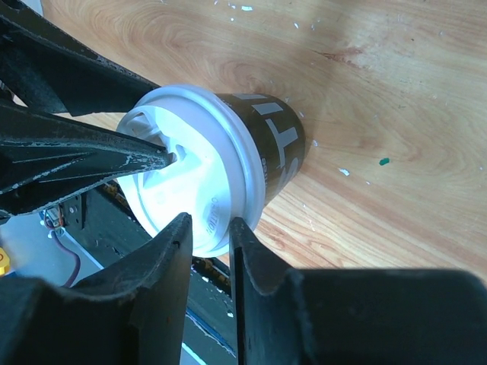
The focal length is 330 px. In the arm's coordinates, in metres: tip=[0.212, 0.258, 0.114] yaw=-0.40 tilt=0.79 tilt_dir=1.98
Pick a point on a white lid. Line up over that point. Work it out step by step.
White lid: at (209, 185)
Spot straight below the gripper: (213, 218)
Gap right in the picture ≈ -0.001 m
Gap up in the picture ≈ 0.016 m
Picture right, in the arm's axes = (cos(yaw), sin(yaw)) = (cos(-0.40), sin(-0.40)) = (0.921, -0.389)
Picture up, in the arm's axes = (-sin(yaw), cos(yaw)) = (0.389, 0.921)
Move = gap right × picture right + gap up × picture up = -0.001 × (0.921, -0.389) + 0.016 × (0.389, 0.921) = (0.005, 0.015) m
New position = tip + move = (0.212, 0.258) + (0.005, 0.015) = (0.217, 0.273) m
Length of the move = √(0.005² + 0.015²) = 0.016 m
Lined up already (within 0.02 m)? 0.016 < 0.02, so yes
